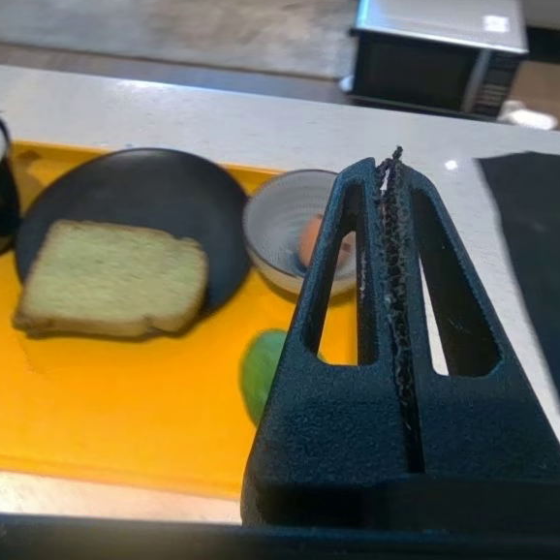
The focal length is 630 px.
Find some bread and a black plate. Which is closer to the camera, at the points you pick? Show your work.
Bread: pixel (117, 280), depth ~ 48.4 cm
Black plate: pixel (151, 188), depth ~ 57.4 cm
Depths: 48.4 < 57.4
Closer to the camera: bread
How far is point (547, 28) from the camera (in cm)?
214.1
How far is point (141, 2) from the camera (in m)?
2.223
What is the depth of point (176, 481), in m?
0.417
